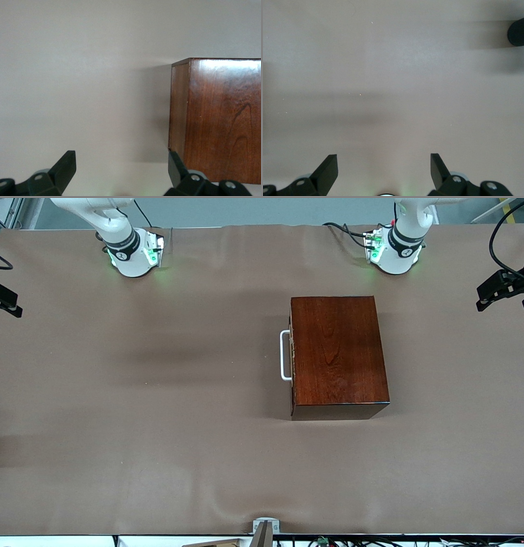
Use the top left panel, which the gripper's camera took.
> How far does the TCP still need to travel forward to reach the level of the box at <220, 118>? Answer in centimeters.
25.2 centimeters.
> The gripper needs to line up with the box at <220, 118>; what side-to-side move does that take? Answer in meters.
Right 0.244 meters.
